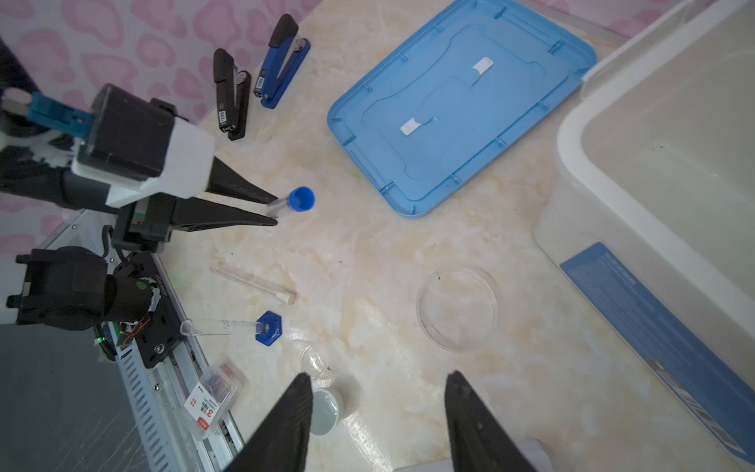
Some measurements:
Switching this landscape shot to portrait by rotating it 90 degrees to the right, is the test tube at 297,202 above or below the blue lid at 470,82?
above
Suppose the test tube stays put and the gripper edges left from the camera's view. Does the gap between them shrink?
yes
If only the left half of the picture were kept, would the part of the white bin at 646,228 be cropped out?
yes
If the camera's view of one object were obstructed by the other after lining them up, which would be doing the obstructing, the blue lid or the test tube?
the test tube
